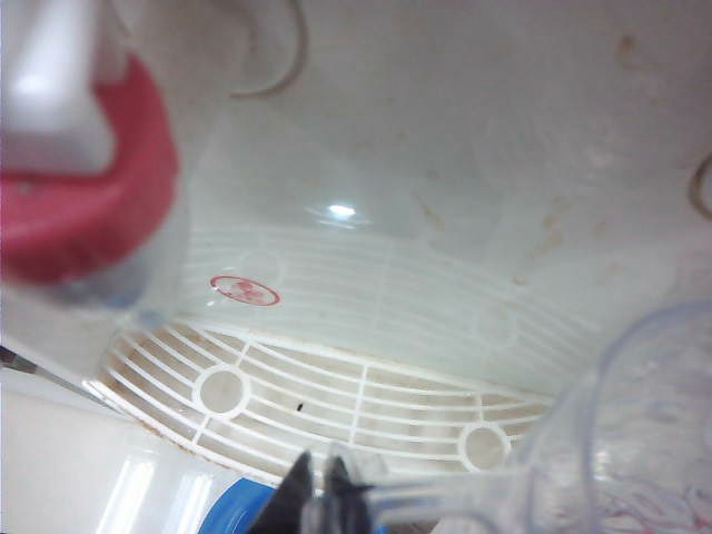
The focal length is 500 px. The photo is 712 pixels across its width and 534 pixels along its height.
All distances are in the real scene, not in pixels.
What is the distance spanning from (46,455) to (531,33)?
2.492 ft

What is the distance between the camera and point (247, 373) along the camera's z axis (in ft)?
0.740

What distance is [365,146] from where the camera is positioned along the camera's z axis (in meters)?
0.099

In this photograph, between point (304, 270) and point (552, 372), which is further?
point (552, 372)

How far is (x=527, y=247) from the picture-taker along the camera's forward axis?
0.122 meters

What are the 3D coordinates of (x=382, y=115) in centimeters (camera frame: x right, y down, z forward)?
(0.3, -2.8, 9.1)

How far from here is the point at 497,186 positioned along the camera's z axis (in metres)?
0.103

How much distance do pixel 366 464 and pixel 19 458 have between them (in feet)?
2.036

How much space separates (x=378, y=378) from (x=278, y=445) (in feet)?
0.172

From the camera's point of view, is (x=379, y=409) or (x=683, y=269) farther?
(x=379, y=409)

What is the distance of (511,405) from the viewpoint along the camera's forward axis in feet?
0.775

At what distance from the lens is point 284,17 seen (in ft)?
0.250

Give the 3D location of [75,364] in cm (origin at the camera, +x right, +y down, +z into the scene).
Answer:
(-11.8, 3.9, 20.6)

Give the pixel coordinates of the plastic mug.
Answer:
(623, 445)

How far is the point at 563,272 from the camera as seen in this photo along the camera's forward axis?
13.0 centimetres

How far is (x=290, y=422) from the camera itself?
22.2cm

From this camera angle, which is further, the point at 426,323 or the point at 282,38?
the point at 426,323

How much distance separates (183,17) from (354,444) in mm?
188
